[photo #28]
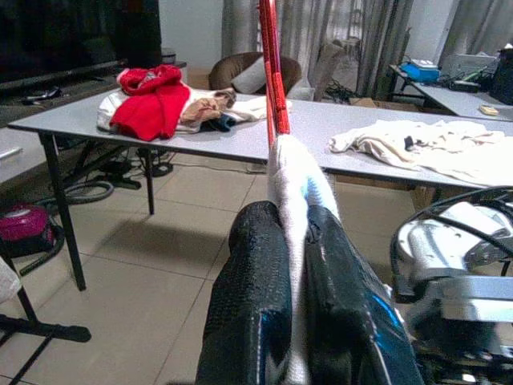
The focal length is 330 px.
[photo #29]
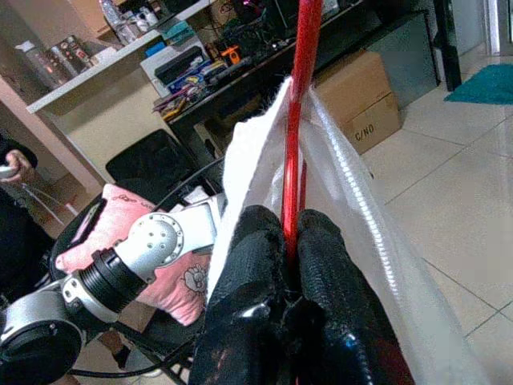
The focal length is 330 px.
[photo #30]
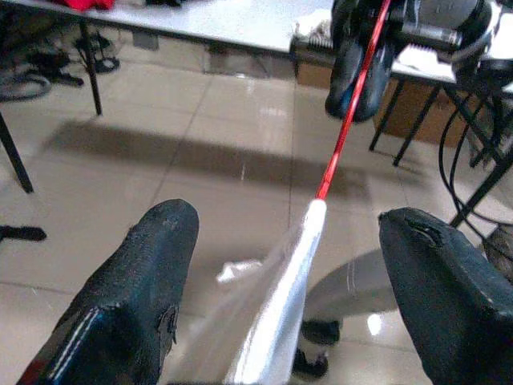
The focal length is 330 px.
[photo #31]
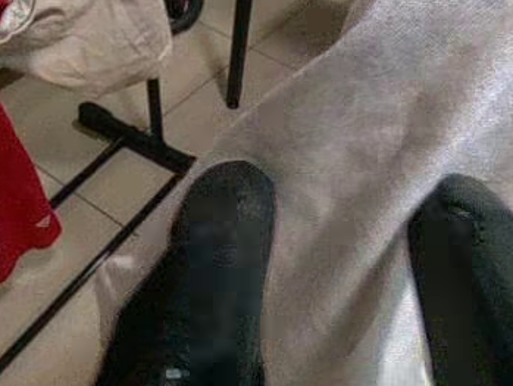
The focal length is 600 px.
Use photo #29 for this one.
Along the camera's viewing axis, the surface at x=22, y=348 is 11.0 inches out.
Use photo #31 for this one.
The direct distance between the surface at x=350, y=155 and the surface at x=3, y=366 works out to 32.8 inches.
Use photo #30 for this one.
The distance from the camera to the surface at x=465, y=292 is 2.5 inches.
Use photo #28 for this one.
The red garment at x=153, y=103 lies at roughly 37.0 inches from the camera.
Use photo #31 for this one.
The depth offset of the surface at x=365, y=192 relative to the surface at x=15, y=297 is -30.9 inches.
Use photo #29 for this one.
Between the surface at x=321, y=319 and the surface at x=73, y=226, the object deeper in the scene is the surface at x=73, y=226.
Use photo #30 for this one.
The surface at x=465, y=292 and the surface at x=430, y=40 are 8.7 inches apart.
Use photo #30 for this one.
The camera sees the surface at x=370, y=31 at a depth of 8.6 inches.
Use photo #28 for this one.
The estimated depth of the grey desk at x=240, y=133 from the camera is 38.7 inches.
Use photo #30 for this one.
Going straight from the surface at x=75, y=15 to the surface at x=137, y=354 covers 35.7 inches.
